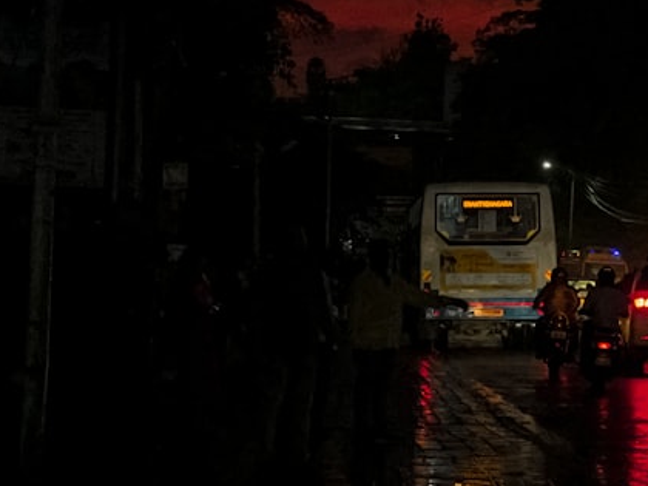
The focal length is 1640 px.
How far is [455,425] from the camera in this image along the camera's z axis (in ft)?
60.6

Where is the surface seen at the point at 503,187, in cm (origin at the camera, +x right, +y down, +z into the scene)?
(425, -131, 3870)

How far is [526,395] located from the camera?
22939 mm

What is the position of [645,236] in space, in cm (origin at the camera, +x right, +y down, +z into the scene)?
(1317, -25, 6691)

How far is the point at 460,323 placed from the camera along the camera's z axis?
120 ft

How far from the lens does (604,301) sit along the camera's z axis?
2385cm

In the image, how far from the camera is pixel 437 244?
38.3 m

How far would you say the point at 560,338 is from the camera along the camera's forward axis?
2590 centimetres

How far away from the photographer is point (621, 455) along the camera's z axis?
15408 mm

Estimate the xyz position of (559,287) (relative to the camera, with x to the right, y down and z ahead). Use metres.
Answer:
(3.86, 0.74, 26.87)

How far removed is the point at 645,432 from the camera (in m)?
17.5

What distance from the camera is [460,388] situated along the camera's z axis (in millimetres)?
24531
